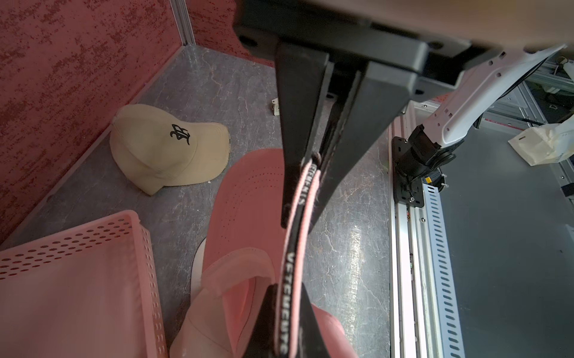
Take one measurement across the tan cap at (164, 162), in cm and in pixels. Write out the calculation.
Physical span: about 15.5 cm
Edges: (157, 191), (176, 118)
Span in the image = sqrt((176 - 157)^2 + (191 - 118)^2) = 75 px
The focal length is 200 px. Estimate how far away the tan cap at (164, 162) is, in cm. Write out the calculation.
Distance = focal length * physical span / span in the image = 200 * 15.5 / 75 = 41.3 cm
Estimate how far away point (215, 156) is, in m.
0.47
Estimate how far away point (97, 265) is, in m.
0.36
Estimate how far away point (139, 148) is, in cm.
38.6
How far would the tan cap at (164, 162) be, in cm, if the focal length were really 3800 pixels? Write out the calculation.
Distance = focal length * physical span / span in the image = 3800 * 15.5 / 75 = 785.3 cm
